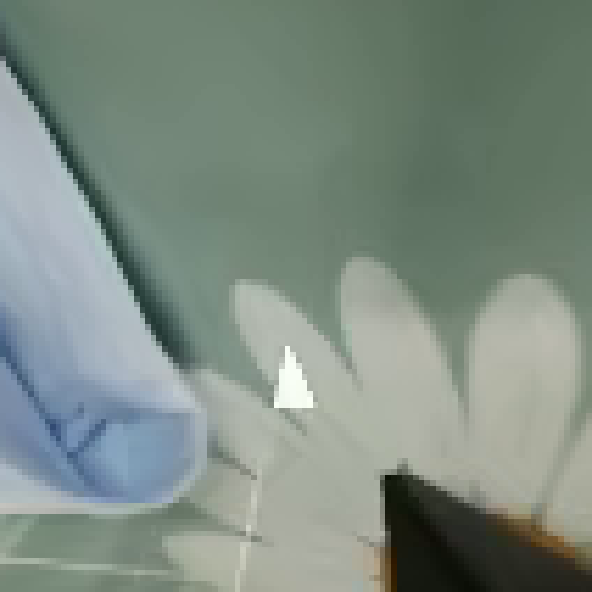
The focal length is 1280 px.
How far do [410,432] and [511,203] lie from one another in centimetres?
4.3

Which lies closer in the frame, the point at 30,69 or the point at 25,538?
the point at 30,69

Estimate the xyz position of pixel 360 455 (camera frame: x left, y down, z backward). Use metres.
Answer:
(-0.009, 0.024, -0.197)

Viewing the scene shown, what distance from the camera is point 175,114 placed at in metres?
0.174

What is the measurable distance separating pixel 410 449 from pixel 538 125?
0.189 ft

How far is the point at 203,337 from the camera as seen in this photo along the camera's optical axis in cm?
19.6

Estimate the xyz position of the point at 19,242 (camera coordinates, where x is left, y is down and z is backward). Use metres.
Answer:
(0.044, -0.008, -0.199)

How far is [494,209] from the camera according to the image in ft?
0.535

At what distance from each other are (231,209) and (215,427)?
0.043 meters

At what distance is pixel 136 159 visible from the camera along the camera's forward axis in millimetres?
181

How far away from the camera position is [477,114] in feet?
0.515

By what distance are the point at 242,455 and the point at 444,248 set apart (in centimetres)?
5.7

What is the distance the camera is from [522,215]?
162 millimetres

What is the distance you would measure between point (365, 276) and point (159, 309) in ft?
0.120

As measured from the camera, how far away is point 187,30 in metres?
0.166

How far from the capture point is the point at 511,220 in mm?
163

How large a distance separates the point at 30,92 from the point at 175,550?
9.0 cm

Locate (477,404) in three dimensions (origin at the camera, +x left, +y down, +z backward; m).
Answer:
(-0.025, 0.015, -0.182)

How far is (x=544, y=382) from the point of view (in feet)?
0.574
